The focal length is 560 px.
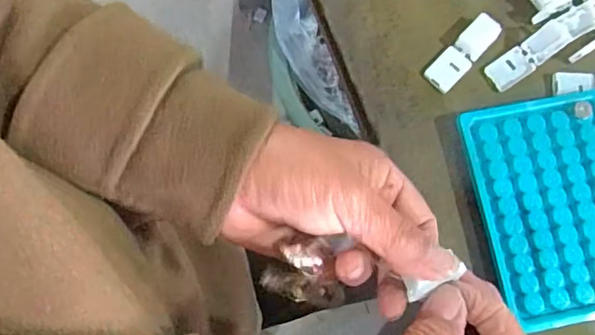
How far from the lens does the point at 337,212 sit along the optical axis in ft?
0.805

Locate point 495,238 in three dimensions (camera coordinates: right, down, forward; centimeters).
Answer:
(11.7, 4.2, 33.1)

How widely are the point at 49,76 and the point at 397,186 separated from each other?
171 millimetres

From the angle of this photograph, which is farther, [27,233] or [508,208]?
[508,208]

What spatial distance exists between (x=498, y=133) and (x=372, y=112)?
77 millimetres

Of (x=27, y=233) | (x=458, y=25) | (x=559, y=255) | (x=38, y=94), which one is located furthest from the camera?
(x=458, y=25)

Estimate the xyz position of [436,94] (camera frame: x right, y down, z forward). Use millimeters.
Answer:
(88, -46, 353)

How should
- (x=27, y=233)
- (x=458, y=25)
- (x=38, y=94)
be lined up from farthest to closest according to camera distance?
(x=458, y=25) → (x=38, y=94) → (x=27, y=233)

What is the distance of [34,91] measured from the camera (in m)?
0.242

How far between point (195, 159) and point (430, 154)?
6.33 inches

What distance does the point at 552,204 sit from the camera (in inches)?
13.05

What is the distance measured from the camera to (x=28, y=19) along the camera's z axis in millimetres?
249

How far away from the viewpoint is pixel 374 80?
1.158 ft

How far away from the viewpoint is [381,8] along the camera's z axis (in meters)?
0.359

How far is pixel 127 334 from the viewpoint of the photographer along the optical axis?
0.214 metres

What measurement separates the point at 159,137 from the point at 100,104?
3.0 centimetres

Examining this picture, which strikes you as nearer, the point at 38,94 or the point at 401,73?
the point at 38,94

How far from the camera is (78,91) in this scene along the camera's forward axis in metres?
0.245

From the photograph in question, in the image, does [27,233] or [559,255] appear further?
[559,255]

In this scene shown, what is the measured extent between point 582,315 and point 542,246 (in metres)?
0.043

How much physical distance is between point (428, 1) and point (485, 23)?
0.127 feet

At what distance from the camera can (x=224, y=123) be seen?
25.1 cm

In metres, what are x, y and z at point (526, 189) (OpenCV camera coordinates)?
(0.137, 0.013, 0.333)
